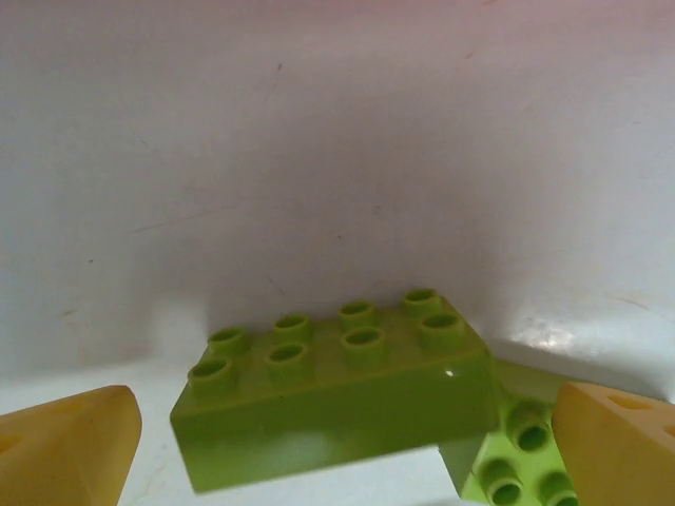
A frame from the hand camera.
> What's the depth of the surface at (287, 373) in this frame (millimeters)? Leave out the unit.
81
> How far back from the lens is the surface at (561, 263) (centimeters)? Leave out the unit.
10.8
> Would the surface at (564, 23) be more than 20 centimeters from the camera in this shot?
No
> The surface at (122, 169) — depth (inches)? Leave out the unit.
3.8
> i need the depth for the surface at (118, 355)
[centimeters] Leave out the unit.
10.7
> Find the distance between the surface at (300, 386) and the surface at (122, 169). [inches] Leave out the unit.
2.5
